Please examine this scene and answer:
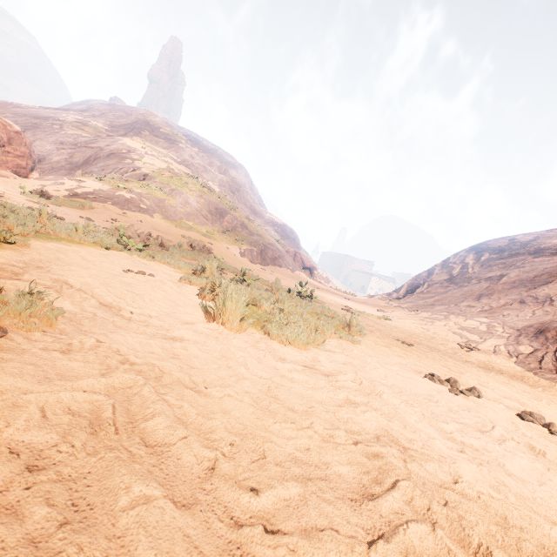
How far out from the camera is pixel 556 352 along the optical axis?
24.5ft

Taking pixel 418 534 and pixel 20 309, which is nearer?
pixel 418 534

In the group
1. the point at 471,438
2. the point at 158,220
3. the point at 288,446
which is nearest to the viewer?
the point at 288,446

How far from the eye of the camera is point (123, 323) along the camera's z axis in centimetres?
209

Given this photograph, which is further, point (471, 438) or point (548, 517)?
point (471, 438)

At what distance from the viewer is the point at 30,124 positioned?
35781 mm

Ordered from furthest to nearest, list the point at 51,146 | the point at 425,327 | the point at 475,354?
the point at 51,146, the point at 425,327, the point at 475,354

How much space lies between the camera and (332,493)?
1.12 metres

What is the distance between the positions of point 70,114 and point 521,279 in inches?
2702

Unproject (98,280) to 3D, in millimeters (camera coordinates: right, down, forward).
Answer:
(-1940, 23, 3006)

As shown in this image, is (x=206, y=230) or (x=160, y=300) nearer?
(x=160, y=300)

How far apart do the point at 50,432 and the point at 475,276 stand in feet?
92.6

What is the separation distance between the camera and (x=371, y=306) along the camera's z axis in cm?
2117

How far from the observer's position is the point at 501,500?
4.74ft

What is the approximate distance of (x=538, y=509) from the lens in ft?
4.93

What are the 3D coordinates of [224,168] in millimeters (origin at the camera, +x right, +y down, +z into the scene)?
(-11804, -23892, 60438)

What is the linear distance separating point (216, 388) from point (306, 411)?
0.59 m

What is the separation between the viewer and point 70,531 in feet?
2.27

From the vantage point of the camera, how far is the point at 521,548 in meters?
1.14

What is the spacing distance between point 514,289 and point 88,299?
64.3 ft

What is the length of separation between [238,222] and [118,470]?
2839 centimetres

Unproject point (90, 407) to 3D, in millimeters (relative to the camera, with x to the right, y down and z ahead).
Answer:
(-758, 523, 1126)

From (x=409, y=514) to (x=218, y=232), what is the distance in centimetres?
2234
